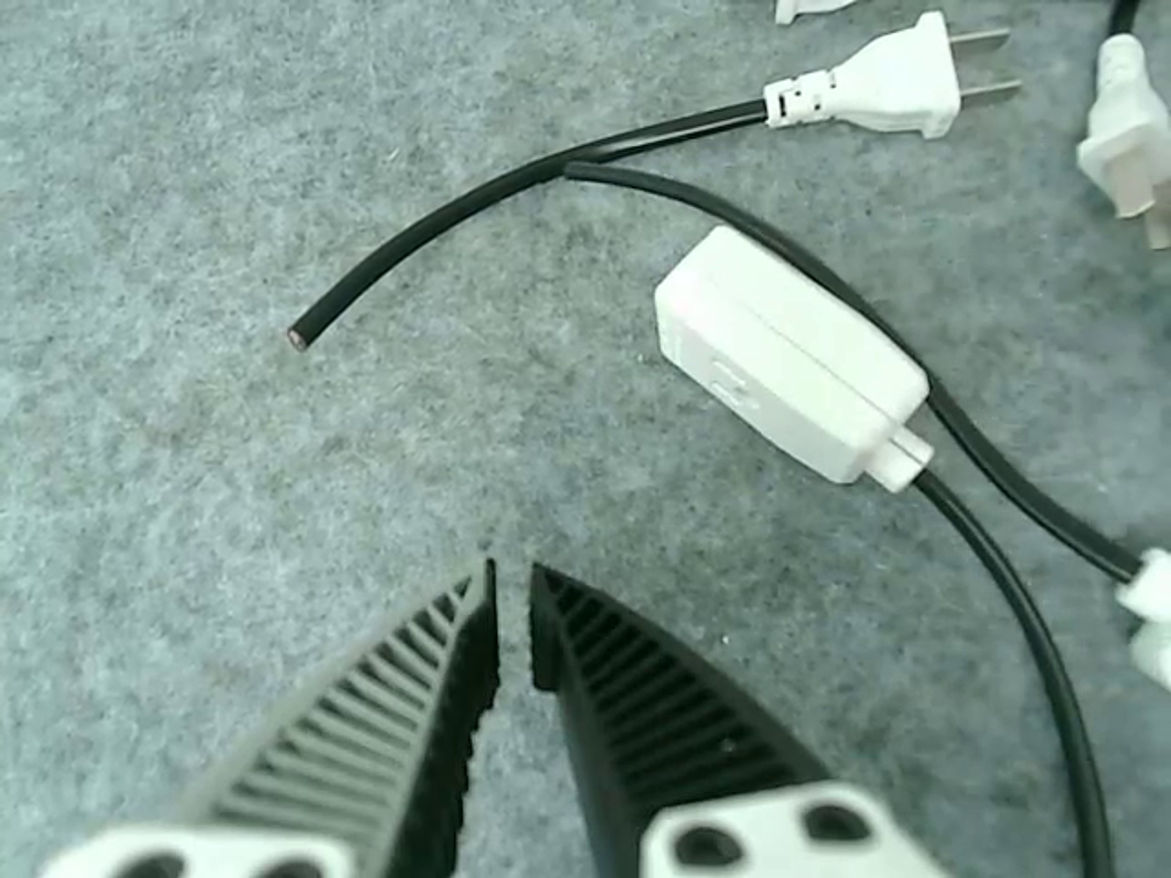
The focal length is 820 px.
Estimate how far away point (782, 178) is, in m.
0.189
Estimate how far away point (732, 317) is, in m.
0.150
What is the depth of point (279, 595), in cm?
17.7
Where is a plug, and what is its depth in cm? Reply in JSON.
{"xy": [901, 83], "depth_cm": 17.8}
